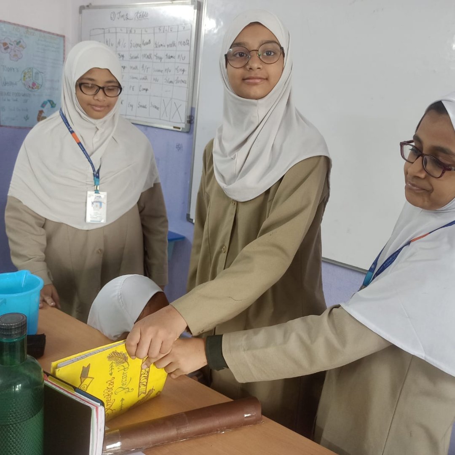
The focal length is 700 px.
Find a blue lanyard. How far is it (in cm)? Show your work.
Location: (84, 151)
Endpoints: (61, 108), (99, 191)
Apparent span = √((99 - 61)² + (191 - 108)²) = 91 px
True span ≈ 28.5 cm
Depth = focal length · true span / apparent span = 700 · 28.5 / 91 = 219.2 cm
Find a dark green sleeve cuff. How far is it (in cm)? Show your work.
Location: (215, 352)
Endpoints: (212, 335), (218, 369)
Apparent span = √((218 - 212)² + (369 - 335)²) = 35 px
True span ≈ 6.7 cm
Depth = focal length · true span / apparent span = 700 · 6.7 / 35 = 134.0 cm
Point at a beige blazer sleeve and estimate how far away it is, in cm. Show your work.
Location: (260, 250)
Endpoints: (193, 334), (327, 160)
Apparent span = √((327 - 193)² + (334 - 160)²) = 220 px
True span ≈ 45.6 cm
Depth = focal length · true span / apparent span = 700 · 45.6 / 220 = 145.1 cm
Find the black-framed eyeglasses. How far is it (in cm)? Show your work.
Location: (262, 53)
Endpoints: (225, 58), (284, 50)
Apparent span = √((284 - 225)² + (58 - 50)²) = 60 px
True span ≈ 13.5 cm
Depth = focal length · true span / apparent span = 700 · 13.5 / 60 = 157.5 cm
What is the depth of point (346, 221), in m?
2.484
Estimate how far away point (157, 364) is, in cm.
134.0
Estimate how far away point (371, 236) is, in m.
2.424
